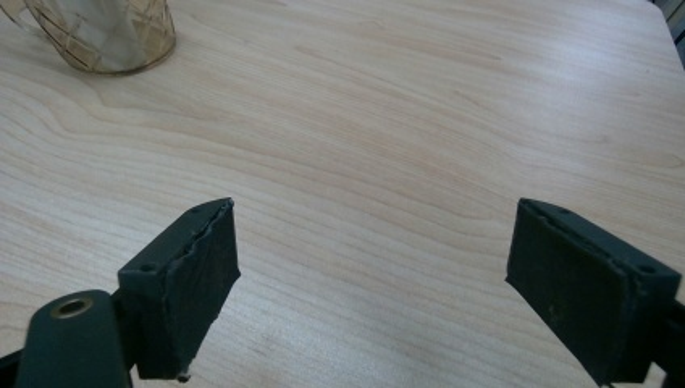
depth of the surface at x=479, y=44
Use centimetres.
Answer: about 27.0 centimetres
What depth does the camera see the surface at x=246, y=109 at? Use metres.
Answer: about 0.209 metres
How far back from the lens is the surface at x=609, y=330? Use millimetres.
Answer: about 66 millimetres
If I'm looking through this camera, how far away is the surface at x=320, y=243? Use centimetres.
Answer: about 15.9 centimetres
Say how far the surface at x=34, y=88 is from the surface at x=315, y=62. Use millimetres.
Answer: about 172 millimetres
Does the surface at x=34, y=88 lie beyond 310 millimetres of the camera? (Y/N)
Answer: N
